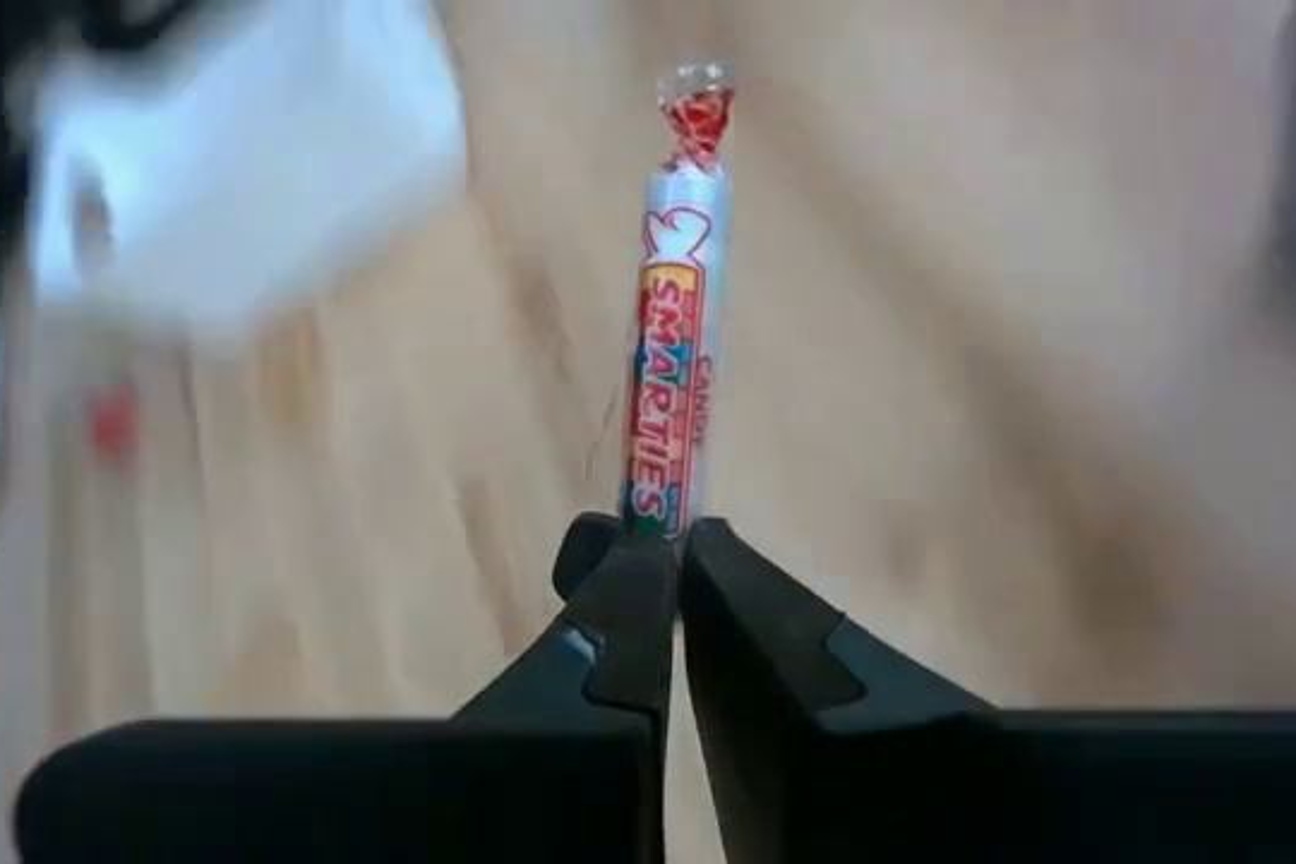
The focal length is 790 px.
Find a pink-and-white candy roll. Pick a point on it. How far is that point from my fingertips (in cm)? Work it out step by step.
Where the fingertips would meet: pixel (690, 561), depth ≈ 10.9 cm
Pink-and-white candy roll: pixel (685, 231), depth ≈ 9.9 cm
Ahead = object depth - fingertip depth = 9.9 - 10.9 = -1.0 cm
Right of the fingertips ≈ -0.2 cm
Down from the fingertips ≈ -4.3 cm
Distance = √(ahead² + right² + down²) = √((-1.0)² + (-0.2)² + (-4.3)²) = 4.4 cm
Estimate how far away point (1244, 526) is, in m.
0.171
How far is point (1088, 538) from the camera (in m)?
0.185
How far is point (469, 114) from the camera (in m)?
0.351
